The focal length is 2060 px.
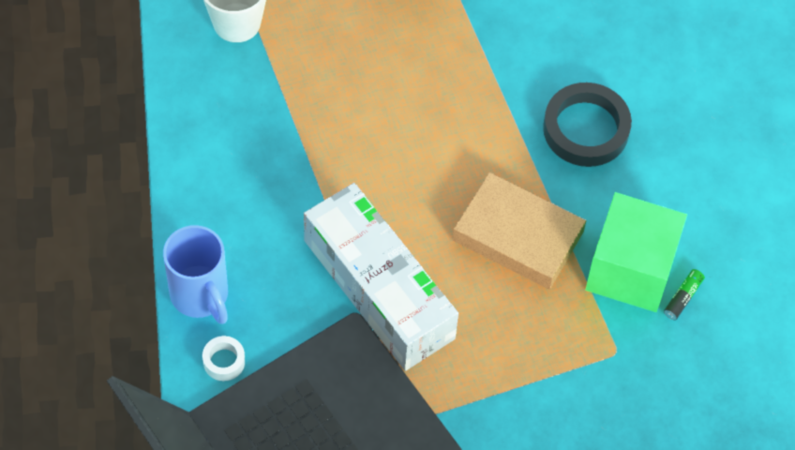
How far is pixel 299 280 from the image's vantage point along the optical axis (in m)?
2.414

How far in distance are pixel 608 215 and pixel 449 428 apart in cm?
30.6

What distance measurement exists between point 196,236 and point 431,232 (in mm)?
287

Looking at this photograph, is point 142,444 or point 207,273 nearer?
point 207,273

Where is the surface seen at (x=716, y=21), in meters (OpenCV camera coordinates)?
(0.402, -0.257, 2.602)

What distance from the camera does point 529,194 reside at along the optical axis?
2.440 metres

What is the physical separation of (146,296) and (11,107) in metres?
0.438

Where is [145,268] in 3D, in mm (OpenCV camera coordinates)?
(-415, 72, 3407)

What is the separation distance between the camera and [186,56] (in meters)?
2.554

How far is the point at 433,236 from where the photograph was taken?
96.25 inches

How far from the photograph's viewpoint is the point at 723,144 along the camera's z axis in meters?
2.517

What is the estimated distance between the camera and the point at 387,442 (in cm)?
230.9

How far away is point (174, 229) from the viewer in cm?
244.1

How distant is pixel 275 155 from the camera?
2.492 meters

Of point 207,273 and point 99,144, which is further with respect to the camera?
point 99,144

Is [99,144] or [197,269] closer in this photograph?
[197,269]

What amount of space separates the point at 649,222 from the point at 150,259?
1.262m
